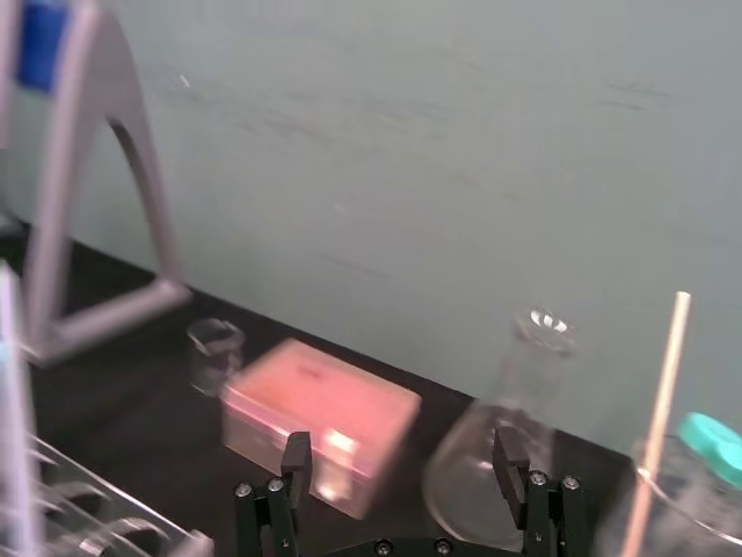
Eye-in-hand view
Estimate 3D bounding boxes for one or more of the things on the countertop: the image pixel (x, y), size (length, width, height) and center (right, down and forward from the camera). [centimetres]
- pink plastic box: [356, 420], [11.8, 8.0, 5.4], [-3.6, 10.7, 33.0] cm

